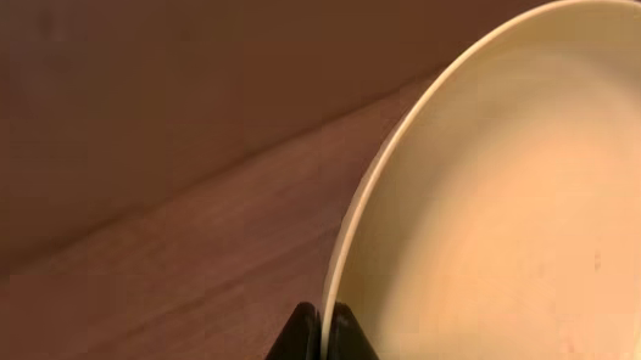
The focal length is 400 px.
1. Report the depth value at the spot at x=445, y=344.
11 centimeters.
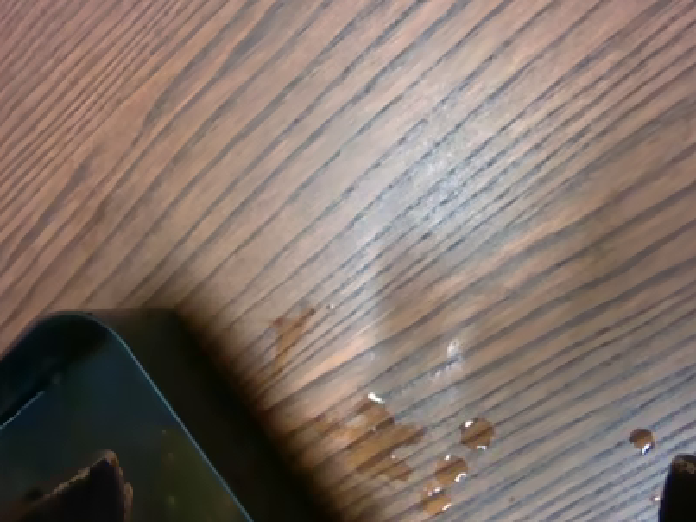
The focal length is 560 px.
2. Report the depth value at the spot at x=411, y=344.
20 centimeters.
